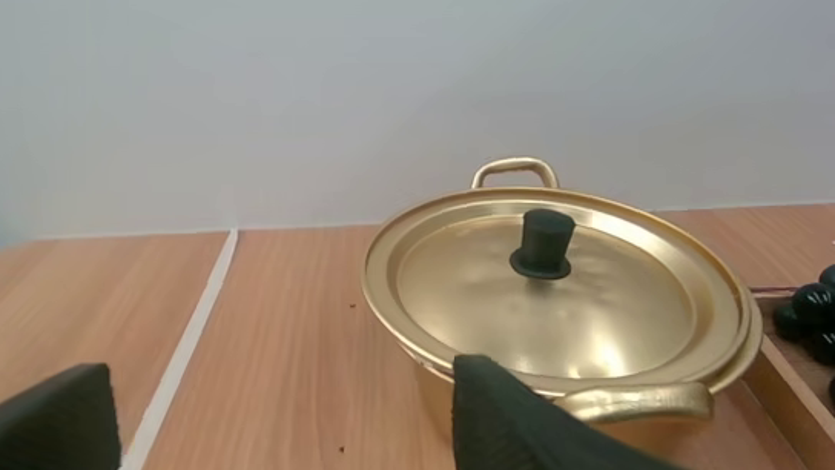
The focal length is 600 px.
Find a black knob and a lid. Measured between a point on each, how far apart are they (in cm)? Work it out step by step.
Black knob: at (539, 258), depth ≈ 27.2 cm
Lid: at (584, 292), depth ≈ 26.2 cm
Gap across the image ≈ 2.2 cm
Depth gap = 27.2 - 26.2 = 1.0 cm
Distance = √(gap across the image² + depth gap²) = √(2.2² + 1.0²) = 2.4 cm
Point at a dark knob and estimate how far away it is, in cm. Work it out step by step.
Pixel: (812, 303)
Edges: (813, 283), (813, 324)
Apparent size = 324 - 283 = 41 px
Real size ≈ 2.1 cm
Distance from the camera = focal length · real size / apparent size = 600 · 2.1 / 41 = 30.7 cm
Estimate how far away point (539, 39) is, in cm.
41.7
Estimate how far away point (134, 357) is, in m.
0.372
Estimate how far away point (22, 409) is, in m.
0.091
